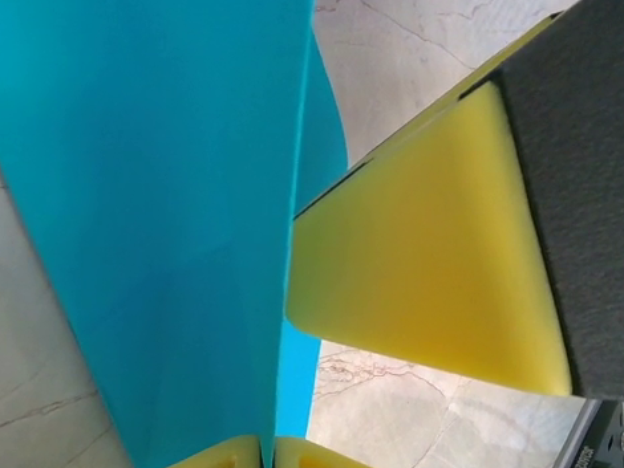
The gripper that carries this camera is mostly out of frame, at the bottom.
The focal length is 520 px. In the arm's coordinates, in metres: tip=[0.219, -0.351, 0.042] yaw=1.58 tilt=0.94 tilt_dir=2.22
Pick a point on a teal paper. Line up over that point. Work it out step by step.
Teal paper: at (134, 85)
Where the gripper would land: (202, 447)
Error right in the picture ≈ -0.017 m
Error up in the picture ≈ 0.068 m
Picture right, in the arm's axes = (cos(yaw), sin(yaw)) = (cos(1.58), sin(1.58)) = (-0.009, 1.000)
Picture up, in the arm's axes = (-sin(yaw), cos(yaw)) = (-1.000, -0.009)
Move = error right × picture right + error up × picture up = -0.017 × (-0.009, 1.000) + 0.068 × (-1.000, -0.009) = (-0.068, -0.018) m
Goal = tip + move = (0.219, -0.351) + (-0.068, -0.018) = (0.151, -0.369) m
Distance to move = √((-0.068)² + (-0.018)²) = 0.070 m
Lined up before the move (within 0.02 m)? 0.070 ≥ 0.02, so no
